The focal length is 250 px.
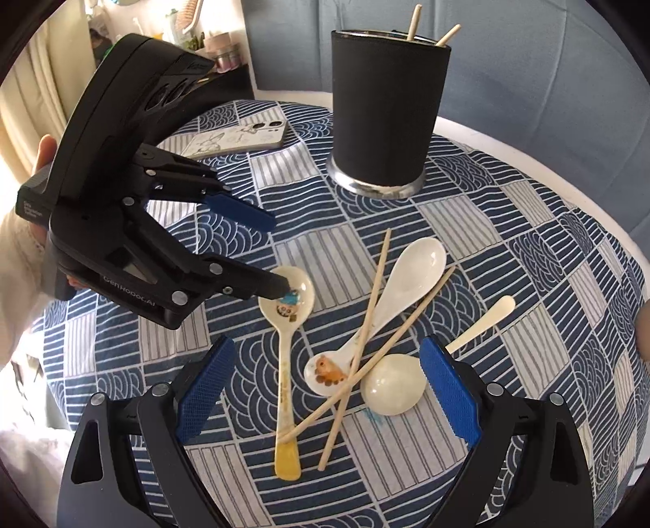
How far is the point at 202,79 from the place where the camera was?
14.45 inches

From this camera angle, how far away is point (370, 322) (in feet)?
0.56

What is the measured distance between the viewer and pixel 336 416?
0.14 metres

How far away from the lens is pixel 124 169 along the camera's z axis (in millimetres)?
99

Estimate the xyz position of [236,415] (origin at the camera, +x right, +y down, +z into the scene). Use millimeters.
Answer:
(-61, 102, 145)

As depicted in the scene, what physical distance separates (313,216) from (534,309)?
233mm

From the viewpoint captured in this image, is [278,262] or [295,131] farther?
[295,131]

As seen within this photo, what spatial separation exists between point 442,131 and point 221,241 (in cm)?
37.6

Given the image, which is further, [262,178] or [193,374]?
[262,178]

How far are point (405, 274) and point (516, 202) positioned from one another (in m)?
0.22

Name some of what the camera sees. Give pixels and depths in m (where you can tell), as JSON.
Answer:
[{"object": "white spoon", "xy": [406, 276], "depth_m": 0.181}, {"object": "black cup", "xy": [388, 109], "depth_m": 0.167}, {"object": "cartoon-print spoon", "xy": [291, 301]}, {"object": "cream spoon", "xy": [396, 390], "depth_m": 0.141}]

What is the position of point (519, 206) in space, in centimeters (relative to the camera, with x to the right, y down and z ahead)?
(25.0, -8.1, 24.1)

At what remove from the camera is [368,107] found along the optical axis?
171 mm

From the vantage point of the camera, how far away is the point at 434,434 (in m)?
0.13

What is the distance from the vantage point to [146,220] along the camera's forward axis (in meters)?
0.10

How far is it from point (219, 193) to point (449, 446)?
9.62 inches

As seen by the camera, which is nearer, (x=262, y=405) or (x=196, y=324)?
(x=262, y=405)

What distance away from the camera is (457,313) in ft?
0.58
